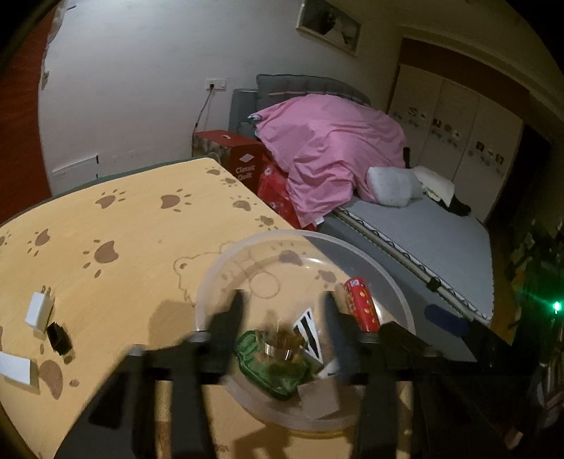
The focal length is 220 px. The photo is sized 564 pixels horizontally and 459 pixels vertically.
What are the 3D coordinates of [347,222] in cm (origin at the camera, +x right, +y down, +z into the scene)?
(34.3, -9.0, 112.4)

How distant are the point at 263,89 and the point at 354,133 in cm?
80.9

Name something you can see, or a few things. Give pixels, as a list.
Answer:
- clear bowl (212, 282)

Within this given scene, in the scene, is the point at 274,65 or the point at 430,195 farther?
the point at 430,195

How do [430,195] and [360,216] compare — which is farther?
[430,195]

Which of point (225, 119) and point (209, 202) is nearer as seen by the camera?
point (209, 202)

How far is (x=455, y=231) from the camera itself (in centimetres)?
125.0

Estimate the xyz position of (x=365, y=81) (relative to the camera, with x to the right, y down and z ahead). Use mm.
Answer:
(1120, -2155, 2239)

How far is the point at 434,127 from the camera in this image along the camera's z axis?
2.486 m

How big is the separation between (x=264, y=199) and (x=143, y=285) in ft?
4.405

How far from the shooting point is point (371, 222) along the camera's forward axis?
3.457 ft

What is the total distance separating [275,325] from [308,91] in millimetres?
1983

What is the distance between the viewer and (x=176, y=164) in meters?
0.431

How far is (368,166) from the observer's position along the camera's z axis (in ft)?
3.831

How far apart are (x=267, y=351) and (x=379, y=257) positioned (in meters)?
0.956

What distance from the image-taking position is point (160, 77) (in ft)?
3.278

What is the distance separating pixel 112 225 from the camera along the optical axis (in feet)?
0.826

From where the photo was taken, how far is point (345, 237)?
110.0 centimetres
